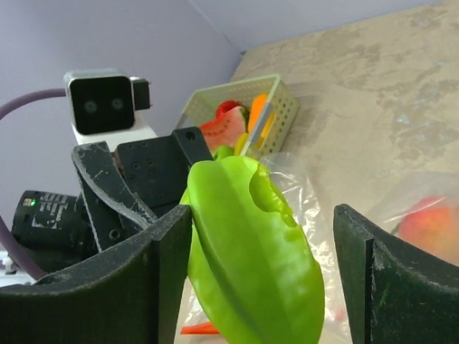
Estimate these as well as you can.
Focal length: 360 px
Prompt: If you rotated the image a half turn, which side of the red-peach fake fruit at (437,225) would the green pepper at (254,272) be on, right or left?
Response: right

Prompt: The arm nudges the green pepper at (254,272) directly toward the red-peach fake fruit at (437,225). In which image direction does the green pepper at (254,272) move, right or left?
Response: right

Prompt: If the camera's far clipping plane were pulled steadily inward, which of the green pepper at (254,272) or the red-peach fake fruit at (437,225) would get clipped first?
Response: the red-peach fake fruit

